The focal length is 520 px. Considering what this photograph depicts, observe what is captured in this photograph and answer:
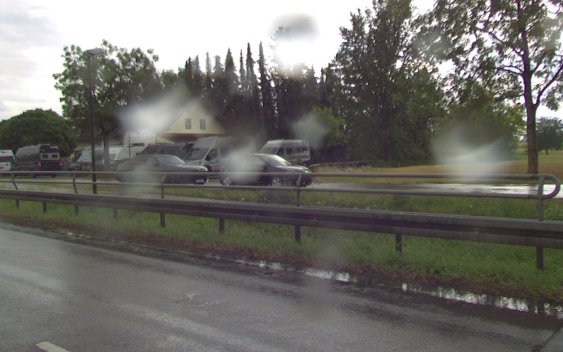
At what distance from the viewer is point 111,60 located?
39.8 m

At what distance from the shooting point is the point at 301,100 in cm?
6487

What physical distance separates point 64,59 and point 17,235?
29658 mm

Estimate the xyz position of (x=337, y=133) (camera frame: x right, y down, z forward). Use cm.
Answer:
(486, -360, 4577)

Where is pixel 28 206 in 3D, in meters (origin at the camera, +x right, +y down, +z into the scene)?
(-8.69, 1.01, 18.00)

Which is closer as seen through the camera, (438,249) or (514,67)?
(438,249)

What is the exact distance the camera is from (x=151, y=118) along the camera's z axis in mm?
37220

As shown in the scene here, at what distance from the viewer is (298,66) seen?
6705 cm

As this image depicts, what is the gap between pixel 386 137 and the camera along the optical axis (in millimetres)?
36169

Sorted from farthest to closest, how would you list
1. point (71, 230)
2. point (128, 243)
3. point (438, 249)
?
point (71, 230), point (128, 243), point (438, 249)

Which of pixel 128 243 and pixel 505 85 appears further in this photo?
pixel 505 85

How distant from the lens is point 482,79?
2272cm

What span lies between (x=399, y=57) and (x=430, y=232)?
31.2 m

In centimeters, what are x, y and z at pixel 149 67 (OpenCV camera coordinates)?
(-1103, -885, 4347)

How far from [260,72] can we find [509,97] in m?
45.5

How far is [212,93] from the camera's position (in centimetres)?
7161

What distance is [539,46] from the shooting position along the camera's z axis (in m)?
20.9

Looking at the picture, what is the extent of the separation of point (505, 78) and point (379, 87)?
45.2 feet

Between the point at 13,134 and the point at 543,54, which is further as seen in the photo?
the point at 13,134

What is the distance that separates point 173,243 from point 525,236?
603 cm

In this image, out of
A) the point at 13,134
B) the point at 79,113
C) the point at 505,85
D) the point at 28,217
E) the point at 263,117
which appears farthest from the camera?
the point at 263,117

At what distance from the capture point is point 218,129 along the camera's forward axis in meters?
61.5

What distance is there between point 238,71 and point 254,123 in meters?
7.67
